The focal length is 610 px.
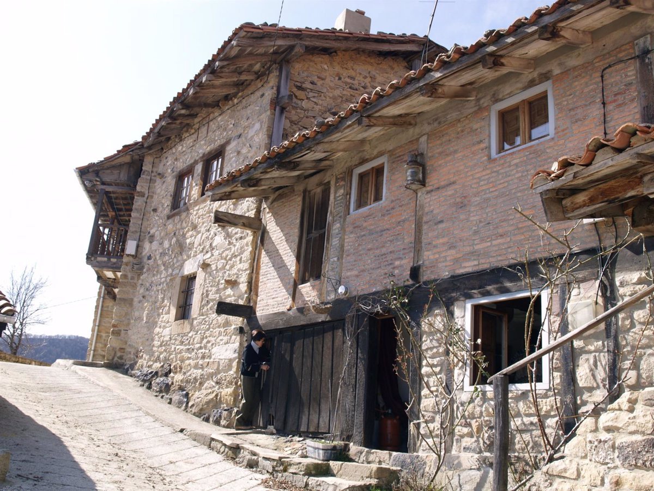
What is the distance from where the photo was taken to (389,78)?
12703 mm

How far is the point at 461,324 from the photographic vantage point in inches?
254

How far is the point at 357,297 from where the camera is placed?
7828mm

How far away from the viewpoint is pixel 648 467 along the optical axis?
4043mm

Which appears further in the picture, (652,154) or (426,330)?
(426,330)

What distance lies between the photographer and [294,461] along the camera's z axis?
6895 mm

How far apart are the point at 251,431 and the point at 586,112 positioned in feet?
20.6

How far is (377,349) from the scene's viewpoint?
7.71 metres

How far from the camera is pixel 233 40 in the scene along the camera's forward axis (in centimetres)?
1069

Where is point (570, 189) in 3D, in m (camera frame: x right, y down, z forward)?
(1.75, -0.40, 4.36)

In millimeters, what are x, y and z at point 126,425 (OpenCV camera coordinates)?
(-2947, 2635, 8906)

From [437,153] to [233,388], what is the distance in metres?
5.06

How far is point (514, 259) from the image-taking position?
19.7 ft

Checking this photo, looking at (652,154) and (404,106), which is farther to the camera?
(404,106)

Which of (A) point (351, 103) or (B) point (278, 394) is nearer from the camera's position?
(B) point (278, 394)

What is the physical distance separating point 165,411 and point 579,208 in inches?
316

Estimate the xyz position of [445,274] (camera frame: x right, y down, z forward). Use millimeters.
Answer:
(1324, 320, 6781)

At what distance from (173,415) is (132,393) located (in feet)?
5.30

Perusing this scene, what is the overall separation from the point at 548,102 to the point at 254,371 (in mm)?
5706

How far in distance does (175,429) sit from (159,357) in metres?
3.62

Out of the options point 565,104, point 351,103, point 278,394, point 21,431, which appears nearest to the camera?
point 565,104

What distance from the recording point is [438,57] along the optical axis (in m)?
6.41

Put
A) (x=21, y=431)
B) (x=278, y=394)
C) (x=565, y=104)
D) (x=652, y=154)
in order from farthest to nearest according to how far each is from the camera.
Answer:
(x=278, y=394) → (x=21, y=431) → (x=565, y=104) → (x=652, y=154)
